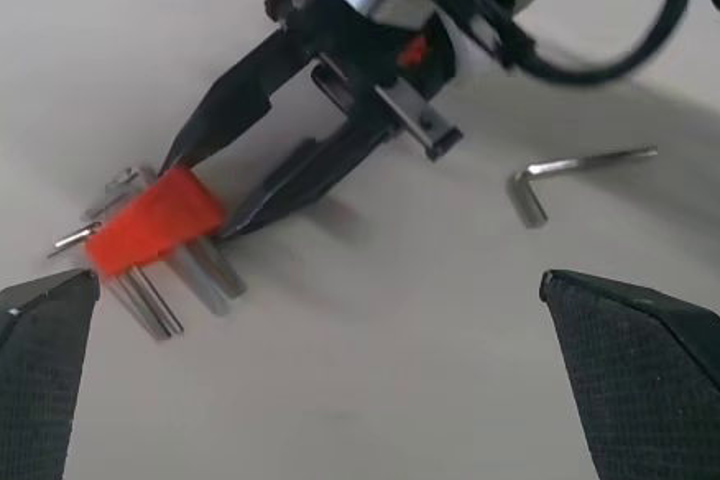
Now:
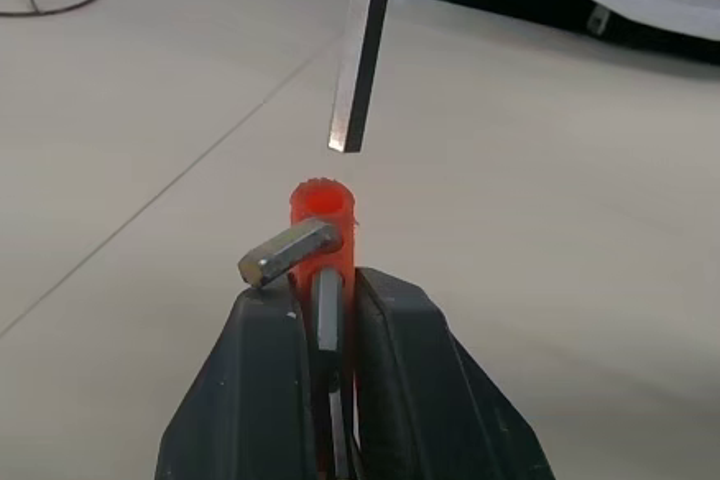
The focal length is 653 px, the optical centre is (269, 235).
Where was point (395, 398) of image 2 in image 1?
on the gripper
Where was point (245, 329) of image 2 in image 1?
on the gripper
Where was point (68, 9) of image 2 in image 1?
out of view
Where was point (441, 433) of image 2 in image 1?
on the gripper
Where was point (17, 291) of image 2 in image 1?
out of view
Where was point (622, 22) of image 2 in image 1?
out of view
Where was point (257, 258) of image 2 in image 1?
moved
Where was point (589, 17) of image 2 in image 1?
out of view
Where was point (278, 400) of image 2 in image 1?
on the gripper
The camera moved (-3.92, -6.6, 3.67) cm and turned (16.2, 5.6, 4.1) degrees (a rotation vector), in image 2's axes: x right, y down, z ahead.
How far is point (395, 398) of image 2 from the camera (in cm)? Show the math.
Same point in image 1: it moves with the camera, so can't triangulate
Estimated depth ≈ 6.7 cm
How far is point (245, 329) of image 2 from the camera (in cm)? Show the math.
Same point in image 1: it moves with the camera, so can't triangulate
Estimated depth ≈ 7.4 cm
